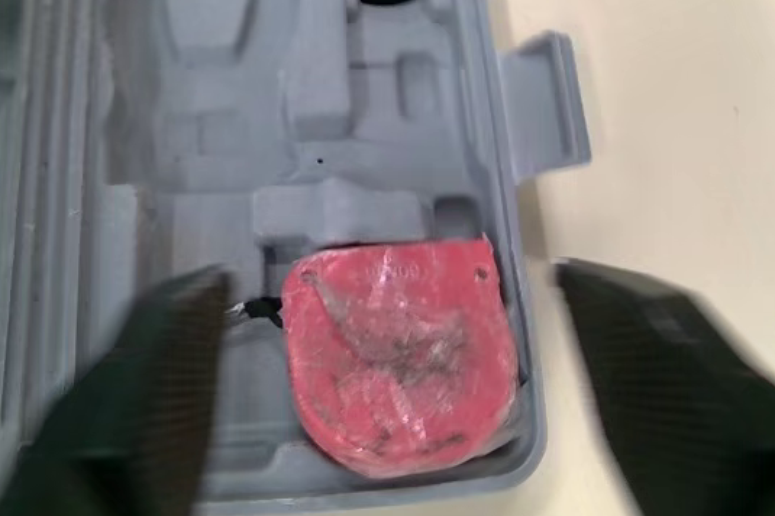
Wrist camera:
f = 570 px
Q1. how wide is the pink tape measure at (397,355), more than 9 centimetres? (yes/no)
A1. No.

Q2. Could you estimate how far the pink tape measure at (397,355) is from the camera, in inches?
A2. Approx. 6 inches.

